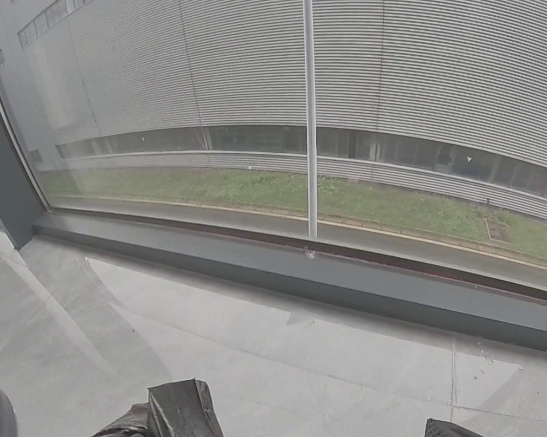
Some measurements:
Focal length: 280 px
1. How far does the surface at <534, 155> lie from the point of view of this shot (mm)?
273 mm
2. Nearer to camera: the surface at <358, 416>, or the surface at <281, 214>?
the surface at <358, 416>
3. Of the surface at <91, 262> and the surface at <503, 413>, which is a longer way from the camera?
the surface at <91, 262>
